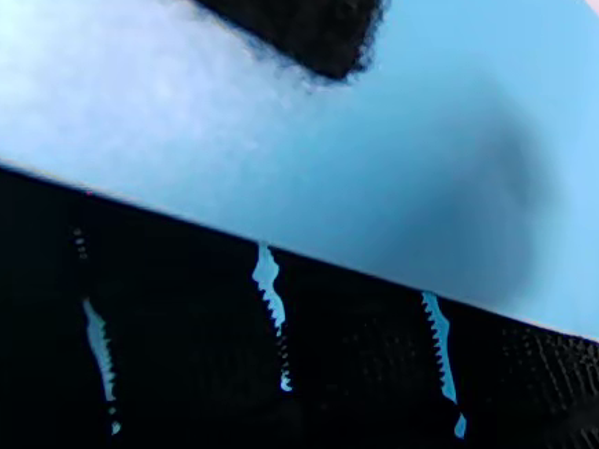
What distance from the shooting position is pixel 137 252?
0.302ft

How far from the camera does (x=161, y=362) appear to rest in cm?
8.7

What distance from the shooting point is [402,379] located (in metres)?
0.10

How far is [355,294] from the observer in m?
0.10

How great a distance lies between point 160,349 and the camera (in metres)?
0.09

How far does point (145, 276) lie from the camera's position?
91 mm
